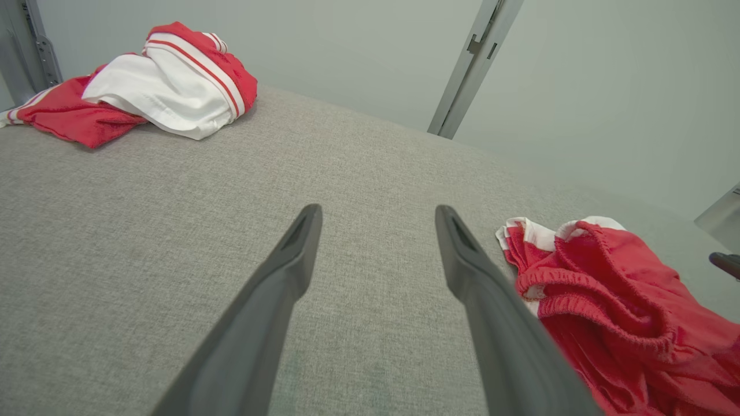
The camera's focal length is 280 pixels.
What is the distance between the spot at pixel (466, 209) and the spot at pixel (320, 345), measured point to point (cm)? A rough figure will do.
about 20 centimeters
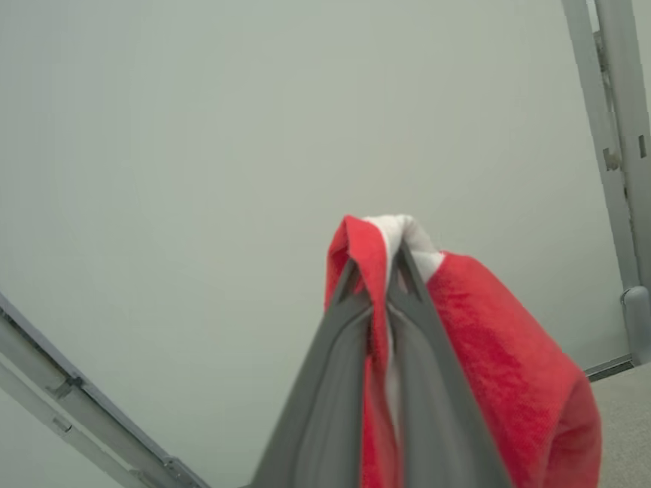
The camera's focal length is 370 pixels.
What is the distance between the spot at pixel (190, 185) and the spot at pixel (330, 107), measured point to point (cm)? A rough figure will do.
about 23 centimeters
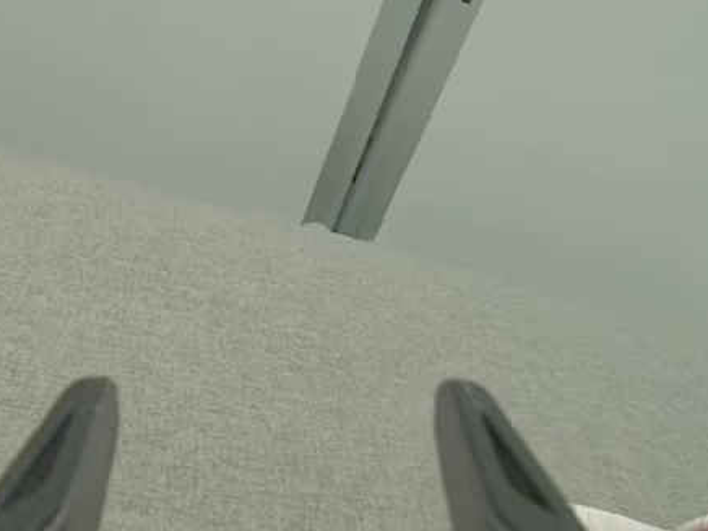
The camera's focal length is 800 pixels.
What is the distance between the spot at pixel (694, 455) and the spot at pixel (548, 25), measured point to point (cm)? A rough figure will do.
about 45 centimeters
